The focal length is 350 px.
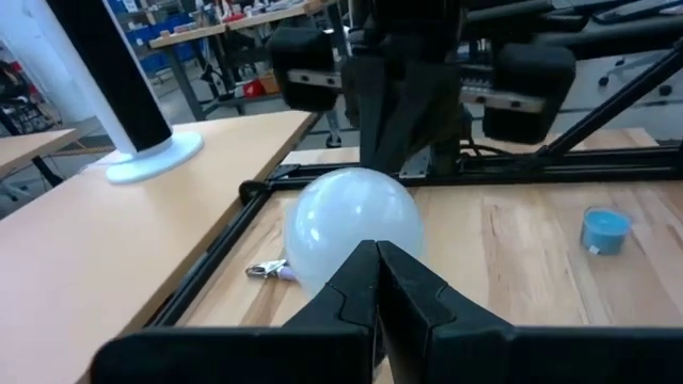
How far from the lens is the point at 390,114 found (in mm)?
208

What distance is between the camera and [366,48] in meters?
0.217

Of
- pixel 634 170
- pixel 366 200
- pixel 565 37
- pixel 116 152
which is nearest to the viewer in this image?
pixel 366 200

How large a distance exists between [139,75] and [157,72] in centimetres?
373.3

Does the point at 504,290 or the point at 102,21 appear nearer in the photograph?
the point at 504,290

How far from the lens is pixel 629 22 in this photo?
701 millimetres

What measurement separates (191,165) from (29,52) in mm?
4009

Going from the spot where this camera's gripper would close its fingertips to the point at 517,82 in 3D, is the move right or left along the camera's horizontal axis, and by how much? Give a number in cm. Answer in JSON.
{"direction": "right", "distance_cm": 8.9}

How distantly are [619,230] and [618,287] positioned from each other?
7.0cm

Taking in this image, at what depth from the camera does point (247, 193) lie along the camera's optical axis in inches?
28.91

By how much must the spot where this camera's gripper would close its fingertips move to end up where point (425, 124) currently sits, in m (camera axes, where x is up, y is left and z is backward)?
(0.063, -0.040, -0.105)

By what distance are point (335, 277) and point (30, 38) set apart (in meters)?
4.858

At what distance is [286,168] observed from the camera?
796mm

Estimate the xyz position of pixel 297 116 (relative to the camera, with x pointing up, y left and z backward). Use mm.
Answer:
(256, 154, -1124)

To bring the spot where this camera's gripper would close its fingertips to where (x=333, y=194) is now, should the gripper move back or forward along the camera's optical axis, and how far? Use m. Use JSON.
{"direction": "forward", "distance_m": 0.024}

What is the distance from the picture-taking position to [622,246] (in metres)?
0.440

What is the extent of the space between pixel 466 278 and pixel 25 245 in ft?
3.183

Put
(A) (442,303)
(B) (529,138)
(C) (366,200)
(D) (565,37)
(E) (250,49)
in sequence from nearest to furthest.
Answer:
(A) (442,303) < (C) (366,200) < (B) (529,138) < (D) (565,37) < (E) (250,49)

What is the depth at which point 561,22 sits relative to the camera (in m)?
0.746

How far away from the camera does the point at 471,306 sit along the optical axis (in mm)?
64

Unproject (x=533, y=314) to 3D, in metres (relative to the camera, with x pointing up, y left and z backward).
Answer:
(-0.136, -0.216, -0.393)

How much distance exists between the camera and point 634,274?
406 mm

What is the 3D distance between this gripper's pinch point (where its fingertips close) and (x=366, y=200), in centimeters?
2.8

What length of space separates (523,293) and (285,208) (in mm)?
444

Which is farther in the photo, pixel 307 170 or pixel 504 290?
pixel 307 170

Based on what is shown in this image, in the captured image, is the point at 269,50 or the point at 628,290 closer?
the point at 269,50

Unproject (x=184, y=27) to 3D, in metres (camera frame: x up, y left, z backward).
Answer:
(1.223, 1.167, -2.489)
